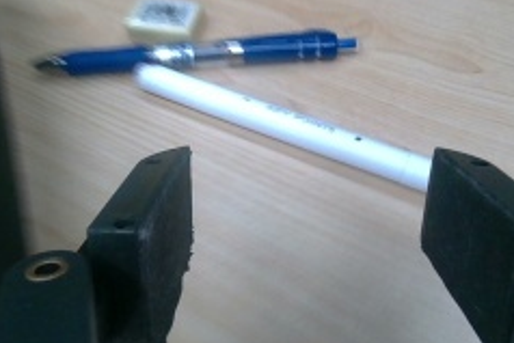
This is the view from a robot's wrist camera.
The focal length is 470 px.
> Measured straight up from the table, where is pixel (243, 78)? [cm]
0.0 centimeters
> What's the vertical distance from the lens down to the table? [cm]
16.0 centimeters
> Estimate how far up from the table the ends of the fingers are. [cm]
6.1 centimeters
